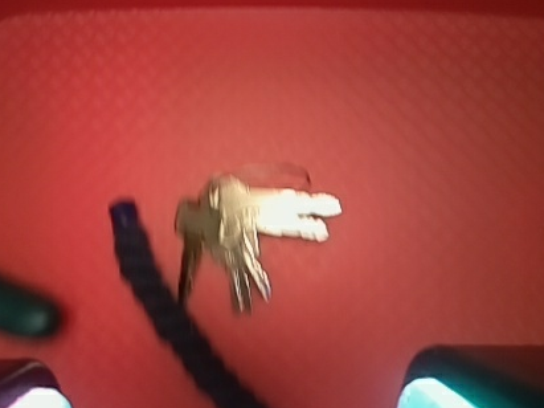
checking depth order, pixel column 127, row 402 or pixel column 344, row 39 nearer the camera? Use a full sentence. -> Looking at pixel column 127, row 402 and pixel column 344, row 39, what sits nearer the lens is pixel column 127, row 402.
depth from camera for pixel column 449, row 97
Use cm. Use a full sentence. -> Pixel column 449, row 97 appears at a camera distance of 23.8cm.
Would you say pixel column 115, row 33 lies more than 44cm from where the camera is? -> Nope
